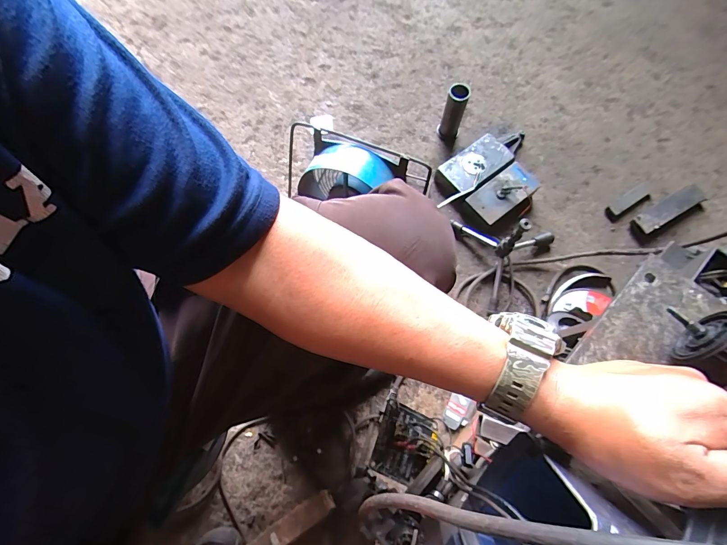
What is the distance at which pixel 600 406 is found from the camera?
21.0 cm

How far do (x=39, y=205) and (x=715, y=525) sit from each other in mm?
362

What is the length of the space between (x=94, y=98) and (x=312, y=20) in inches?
40.42

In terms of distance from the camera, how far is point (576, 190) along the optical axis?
826 mm

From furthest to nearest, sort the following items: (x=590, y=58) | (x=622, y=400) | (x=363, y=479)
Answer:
(x=590, y=58) > (x=363, y=479) > (x=622, y=400)

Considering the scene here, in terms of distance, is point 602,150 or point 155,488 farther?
point 602,150

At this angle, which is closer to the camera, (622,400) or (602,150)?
(622,400)

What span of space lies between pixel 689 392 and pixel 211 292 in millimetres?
299

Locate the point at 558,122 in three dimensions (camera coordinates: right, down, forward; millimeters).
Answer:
(486, -375, 879)

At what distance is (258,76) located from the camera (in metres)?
0.941

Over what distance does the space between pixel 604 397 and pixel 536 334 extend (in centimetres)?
5.1

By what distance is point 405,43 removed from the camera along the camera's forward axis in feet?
3.117

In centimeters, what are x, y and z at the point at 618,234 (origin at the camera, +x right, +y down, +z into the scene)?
(56.7, -8.5, 78.6)

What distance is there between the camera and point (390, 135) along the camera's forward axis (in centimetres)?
88.6

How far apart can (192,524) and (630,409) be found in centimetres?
74.5

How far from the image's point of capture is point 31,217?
0.162m

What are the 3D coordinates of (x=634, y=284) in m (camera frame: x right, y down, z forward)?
(0.347, 0.015, 0.452)

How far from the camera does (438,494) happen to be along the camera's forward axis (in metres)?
0.404

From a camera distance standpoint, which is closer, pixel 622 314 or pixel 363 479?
pixel 622 314

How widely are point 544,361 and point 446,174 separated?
0.650 metres

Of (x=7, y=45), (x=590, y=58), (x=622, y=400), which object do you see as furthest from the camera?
(x=590, y=58)

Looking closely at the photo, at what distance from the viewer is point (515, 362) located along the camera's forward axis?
225mm

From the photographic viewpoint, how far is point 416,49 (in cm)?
94.6
